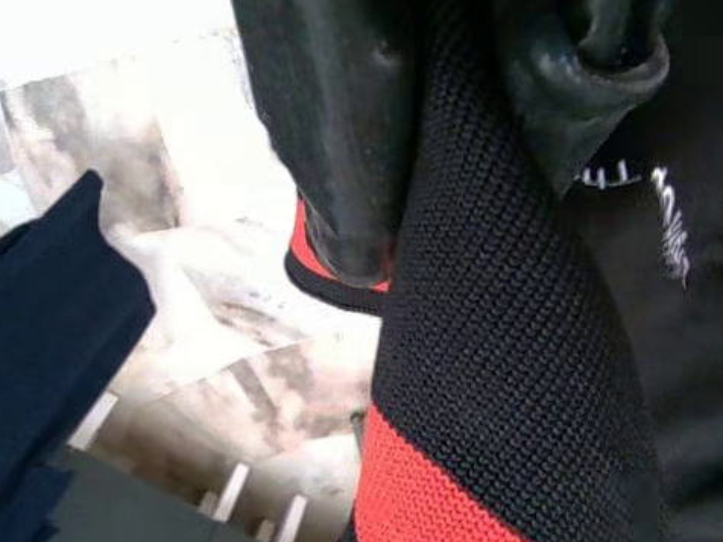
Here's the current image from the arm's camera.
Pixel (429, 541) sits 6 centimeters from the camera.
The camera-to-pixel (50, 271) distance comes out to 92 centimeters.
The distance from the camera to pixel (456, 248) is 6 centimeters.
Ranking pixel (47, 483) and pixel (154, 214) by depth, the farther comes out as pixel (154, 214).
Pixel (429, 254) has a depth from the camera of 6 centimeters.
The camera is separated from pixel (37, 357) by 89 centimeters.
